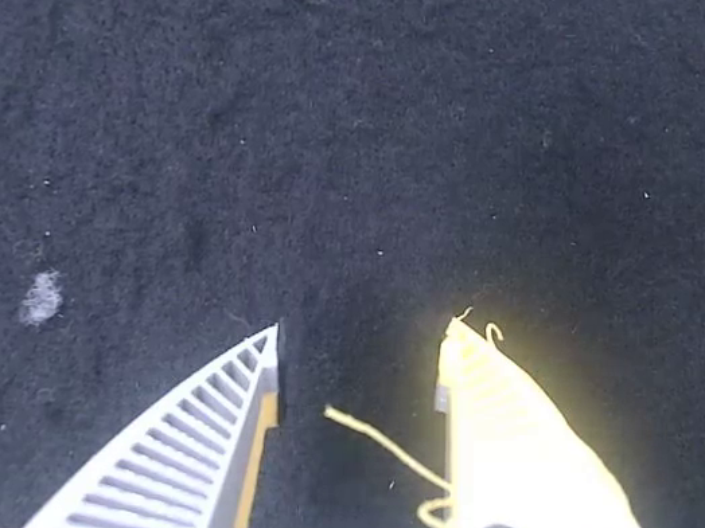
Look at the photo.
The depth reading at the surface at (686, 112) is 0.19 m.
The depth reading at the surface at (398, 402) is 0.16 m.
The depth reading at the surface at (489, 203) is 0.17 m.
